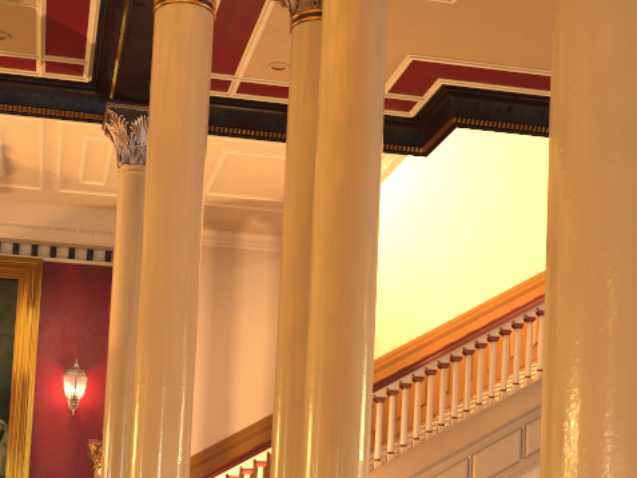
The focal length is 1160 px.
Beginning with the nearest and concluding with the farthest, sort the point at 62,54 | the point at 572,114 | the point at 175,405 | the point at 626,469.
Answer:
the point at 626,469 < the point at 572,114 < the point at 175,405 < the point at 62,54

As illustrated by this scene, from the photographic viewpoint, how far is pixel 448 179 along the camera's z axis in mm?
16404

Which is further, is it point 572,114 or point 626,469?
point 572,114

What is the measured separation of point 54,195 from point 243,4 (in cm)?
580

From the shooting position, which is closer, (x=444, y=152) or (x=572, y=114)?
(x=572, y=114)

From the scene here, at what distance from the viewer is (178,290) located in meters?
6.61

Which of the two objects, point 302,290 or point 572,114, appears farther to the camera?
point 302,290

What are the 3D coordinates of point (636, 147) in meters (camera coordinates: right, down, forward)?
(0.28, -0.08, 1.08)

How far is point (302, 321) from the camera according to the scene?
265 inches

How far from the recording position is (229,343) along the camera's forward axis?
15123mm

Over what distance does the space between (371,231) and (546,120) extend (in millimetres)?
4936

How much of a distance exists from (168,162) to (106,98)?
3.39 meters

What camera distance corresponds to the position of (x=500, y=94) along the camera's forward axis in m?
10.5

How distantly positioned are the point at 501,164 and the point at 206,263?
14.4 feet

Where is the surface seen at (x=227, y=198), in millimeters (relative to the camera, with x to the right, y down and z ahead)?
(-1087, -462, 14020)

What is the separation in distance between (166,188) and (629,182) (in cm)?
579

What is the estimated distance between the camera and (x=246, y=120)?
10827 mm

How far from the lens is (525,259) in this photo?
1639 cm

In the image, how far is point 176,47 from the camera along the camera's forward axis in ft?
22.9

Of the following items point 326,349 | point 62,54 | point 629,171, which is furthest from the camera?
point 62,54

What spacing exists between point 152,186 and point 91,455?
455 cm

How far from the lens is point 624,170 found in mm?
1084

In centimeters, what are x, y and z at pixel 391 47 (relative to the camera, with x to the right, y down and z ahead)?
(55, -149, 968)
